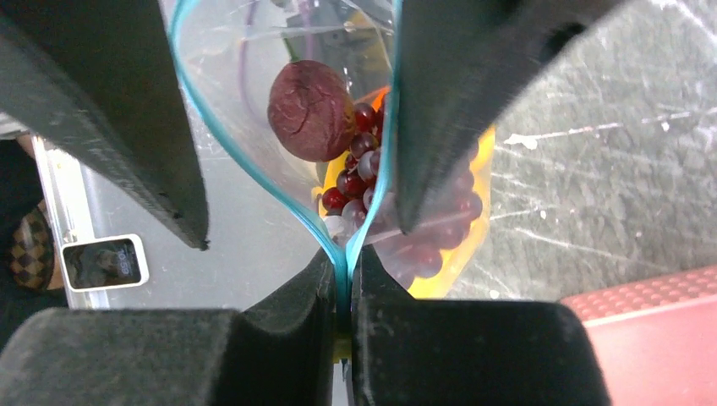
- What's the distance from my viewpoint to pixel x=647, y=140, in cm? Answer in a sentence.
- The range from the camera to pixel x=647, y=140 is 36.8 centimeters.
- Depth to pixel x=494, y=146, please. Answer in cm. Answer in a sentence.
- The estimated depth of pixel x=494, y=146 from the camera is 40.5 centimeters.
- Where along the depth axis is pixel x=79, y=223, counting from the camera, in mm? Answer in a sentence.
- Pixel x=79, y=223 is at a depth of 574 millimeters.
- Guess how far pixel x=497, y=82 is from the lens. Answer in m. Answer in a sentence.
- In this image, the depth of pixel x=497, y=82 is roughly 0.070 meters.
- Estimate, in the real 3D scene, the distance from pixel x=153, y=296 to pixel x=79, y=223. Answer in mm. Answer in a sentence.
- The Euclidean distance from pixel x=153, y=296 to pixel x=79, y=223 measures 173 millimeters.
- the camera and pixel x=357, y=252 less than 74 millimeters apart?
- No
